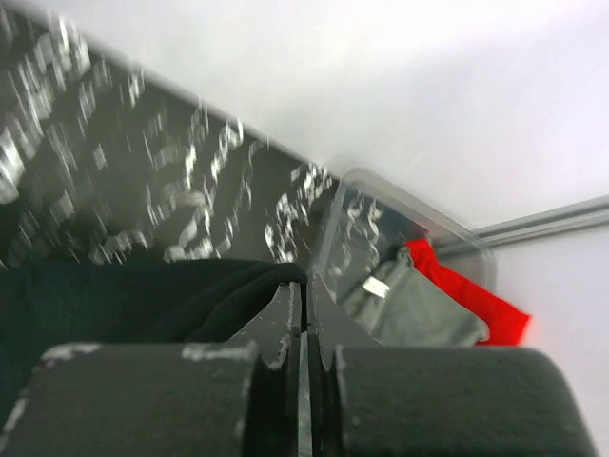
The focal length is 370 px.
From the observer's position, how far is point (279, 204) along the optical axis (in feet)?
1.740

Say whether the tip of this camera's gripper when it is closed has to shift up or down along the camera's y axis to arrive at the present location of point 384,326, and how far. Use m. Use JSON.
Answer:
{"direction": "down", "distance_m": 0.109}

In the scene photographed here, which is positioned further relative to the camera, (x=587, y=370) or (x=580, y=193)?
(x=580, y=193)

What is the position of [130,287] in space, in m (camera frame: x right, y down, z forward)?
(-0.136, 0.042, 0.285)

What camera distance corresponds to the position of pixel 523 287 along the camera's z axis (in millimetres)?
540

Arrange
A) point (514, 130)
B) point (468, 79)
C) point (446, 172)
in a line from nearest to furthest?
1. point (468, 79)
2. point (514, 130)
3. point (446, 172)

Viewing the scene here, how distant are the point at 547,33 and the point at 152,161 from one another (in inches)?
16.71

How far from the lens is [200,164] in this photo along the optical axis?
1.599ft

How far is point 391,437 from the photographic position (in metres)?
0.030

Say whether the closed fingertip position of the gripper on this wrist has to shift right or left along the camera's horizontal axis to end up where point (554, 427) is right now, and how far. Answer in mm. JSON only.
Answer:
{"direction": "right", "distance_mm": 22}

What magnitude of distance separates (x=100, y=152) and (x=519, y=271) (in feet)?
1.950

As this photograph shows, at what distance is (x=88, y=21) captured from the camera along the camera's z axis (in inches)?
16.65

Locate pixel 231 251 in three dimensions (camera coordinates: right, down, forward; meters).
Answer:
(-0.099, 0.025, 0.482)

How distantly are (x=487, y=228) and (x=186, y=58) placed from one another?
1.674 ft

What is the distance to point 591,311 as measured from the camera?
45.1 cm

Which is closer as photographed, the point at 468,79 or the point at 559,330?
the point at 468,79

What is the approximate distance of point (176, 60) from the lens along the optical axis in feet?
1.456

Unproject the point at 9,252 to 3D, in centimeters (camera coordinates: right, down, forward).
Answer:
(-30.1, 2.0, 37.1)

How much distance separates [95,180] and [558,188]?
1.859ft

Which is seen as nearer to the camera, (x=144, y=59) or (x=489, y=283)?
(x=144, y=59)

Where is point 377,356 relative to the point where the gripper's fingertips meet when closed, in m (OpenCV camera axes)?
(0.008, -0.008, -0.115)

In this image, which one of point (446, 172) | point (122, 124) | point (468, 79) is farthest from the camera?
point (446, 172)

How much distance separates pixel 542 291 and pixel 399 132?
0.302 m

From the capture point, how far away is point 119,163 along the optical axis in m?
0.440

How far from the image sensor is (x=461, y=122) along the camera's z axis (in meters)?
0.414

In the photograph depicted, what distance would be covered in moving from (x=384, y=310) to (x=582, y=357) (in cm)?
23.9

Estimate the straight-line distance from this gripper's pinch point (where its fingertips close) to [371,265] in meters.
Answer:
0.448
